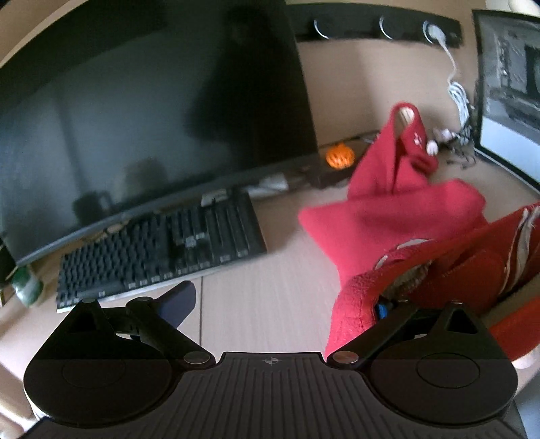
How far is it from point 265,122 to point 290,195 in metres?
0.177

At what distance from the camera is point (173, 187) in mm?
394

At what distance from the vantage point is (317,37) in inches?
15.39

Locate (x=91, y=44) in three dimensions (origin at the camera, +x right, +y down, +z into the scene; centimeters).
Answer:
(-26.7, -27.3, 24.7)

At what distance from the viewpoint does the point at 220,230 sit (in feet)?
1.313

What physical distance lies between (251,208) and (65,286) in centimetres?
40.3

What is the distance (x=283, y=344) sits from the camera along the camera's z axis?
26.9cm

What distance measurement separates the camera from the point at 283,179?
51.3cm

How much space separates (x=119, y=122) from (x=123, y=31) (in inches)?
5.84

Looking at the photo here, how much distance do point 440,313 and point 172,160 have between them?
0.388 m

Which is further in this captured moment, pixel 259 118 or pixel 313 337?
pixel 259 118

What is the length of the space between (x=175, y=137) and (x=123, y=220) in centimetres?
17.4

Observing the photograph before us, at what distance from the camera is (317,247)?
38.6 cm

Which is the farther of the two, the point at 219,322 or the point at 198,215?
the point at 198,215

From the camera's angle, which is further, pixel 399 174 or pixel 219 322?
pixel 399 174

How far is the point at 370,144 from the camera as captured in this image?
0.483 m

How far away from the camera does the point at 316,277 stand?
0.341 meters

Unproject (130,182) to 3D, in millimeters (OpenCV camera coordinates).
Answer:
(-221, -65, 374)

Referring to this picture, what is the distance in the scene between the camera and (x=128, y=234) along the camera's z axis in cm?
42.4

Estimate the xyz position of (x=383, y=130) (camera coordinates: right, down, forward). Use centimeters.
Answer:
(22.3, -17.4, 42.7)

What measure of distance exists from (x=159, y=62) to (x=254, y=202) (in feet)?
1.043
